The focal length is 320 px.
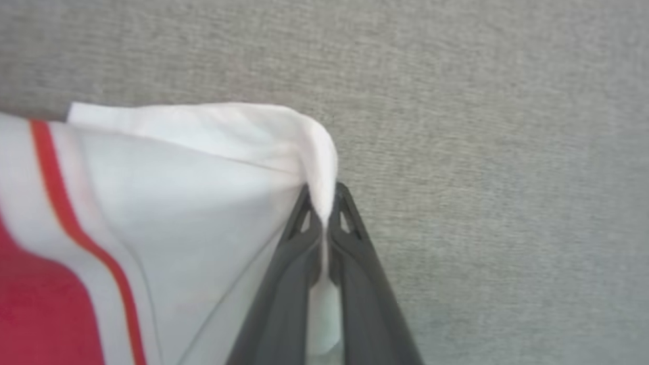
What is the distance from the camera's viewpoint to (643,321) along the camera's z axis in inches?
6.19

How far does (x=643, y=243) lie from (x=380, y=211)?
132mm

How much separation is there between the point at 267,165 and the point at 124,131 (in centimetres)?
4.3

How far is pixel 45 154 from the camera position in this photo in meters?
0.08

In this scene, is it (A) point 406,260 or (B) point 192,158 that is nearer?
(B) point 192,158

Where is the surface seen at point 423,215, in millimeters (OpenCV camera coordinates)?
(35, 12, 117)

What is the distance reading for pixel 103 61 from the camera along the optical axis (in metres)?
0.09

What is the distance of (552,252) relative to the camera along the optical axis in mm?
135

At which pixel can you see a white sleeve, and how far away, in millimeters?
[208, 174], 96 millimeters

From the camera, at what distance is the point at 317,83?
0.10m

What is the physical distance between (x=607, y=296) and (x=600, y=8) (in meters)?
0.12

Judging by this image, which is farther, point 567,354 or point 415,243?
point 567,354

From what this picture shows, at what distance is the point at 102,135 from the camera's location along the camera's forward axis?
89mm

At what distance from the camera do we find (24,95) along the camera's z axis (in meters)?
0.08

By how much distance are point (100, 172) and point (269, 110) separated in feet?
0.17

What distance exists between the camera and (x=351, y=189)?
0.358ft

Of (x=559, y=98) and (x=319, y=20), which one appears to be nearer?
(x=319, y=20)

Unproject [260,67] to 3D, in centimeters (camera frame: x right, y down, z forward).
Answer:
(-2.0, -3.5, 9.6)
